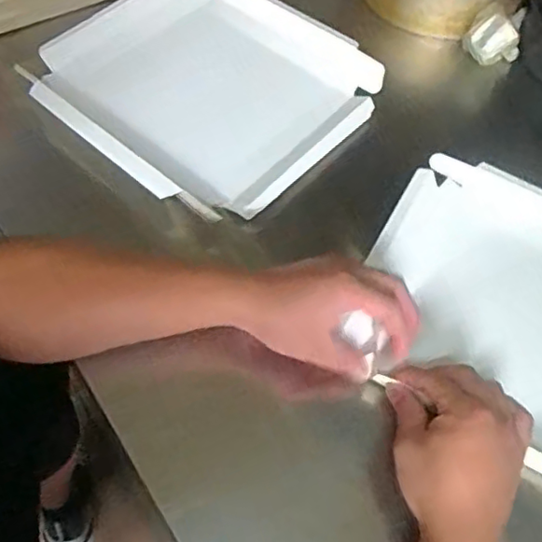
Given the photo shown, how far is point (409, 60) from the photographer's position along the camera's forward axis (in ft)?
2.705

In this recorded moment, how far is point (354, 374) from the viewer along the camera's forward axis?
0.497 m

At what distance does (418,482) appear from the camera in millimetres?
432

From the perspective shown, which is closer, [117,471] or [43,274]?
[43,274]

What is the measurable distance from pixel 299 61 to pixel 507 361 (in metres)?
0.425

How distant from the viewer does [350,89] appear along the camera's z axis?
0.709 metres

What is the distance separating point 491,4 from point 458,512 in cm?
60.1

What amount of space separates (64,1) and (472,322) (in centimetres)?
58.6

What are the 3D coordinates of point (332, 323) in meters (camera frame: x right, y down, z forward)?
(0.048, 0.041, 0.478)

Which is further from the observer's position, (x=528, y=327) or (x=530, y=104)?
(x=530, y=104)

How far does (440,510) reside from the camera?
0.416 metres

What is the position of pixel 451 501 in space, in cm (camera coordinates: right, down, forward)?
(12.2, 15.5, 41.6)

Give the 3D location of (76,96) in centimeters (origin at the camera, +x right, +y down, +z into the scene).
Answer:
(-22.1, -19.8, 66.8)

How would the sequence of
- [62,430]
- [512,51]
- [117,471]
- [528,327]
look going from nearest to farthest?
[528,327] < [512,51] < [62,430] < [117,471]

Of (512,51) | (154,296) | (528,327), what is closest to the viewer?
(154,296)

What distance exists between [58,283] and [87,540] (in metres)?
0.802

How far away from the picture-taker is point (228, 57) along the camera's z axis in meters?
0.724

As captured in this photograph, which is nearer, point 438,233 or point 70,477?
point 438,233

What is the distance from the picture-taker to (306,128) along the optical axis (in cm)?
66.5

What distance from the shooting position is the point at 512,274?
0.596 metres

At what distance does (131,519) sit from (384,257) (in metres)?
0.835

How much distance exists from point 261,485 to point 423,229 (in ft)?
0.932

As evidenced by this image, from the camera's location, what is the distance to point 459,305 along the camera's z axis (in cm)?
57.6
